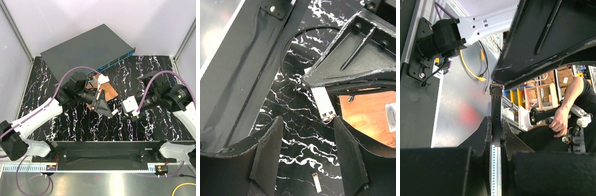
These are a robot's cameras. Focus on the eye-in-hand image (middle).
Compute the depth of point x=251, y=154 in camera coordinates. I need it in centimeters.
About 7 cm
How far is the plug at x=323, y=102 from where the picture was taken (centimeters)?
About 15 cm
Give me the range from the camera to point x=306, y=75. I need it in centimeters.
About 16 cm
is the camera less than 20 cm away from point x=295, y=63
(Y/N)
N
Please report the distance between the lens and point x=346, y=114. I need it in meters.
About 0.50 m
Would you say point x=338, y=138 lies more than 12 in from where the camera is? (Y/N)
N
